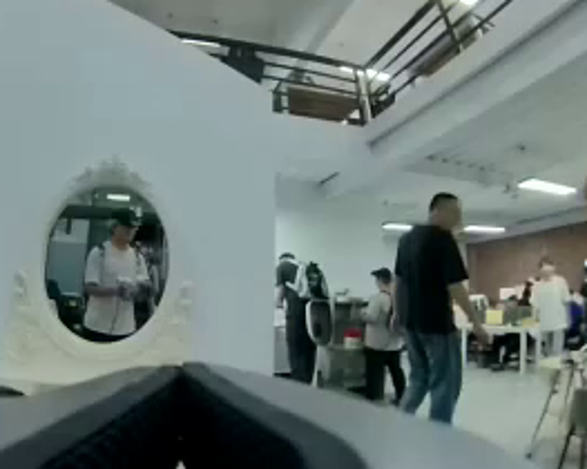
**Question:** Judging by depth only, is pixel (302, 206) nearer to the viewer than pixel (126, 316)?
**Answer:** no

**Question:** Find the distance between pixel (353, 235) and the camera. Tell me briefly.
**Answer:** Measured from the camera, pixel (353, 235) is 503 cm away.

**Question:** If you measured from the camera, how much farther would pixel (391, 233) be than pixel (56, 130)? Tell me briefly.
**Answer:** The depth of pixel (391, 233) exceeds that of pixel (56, 130) by 440 cm.

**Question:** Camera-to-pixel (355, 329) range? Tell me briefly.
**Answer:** The z-distance from the camera to pixel (355, 329) is 451 cm.

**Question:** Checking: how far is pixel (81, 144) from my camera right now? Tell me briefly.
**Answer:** The range from the camera to pixel (81, 144) is 102 cm.

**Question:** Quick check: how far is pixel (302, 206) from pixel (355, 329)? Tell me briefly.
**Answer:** Going straight from pixel (302, 206) to pixel (355, 329) covers 176 cm.

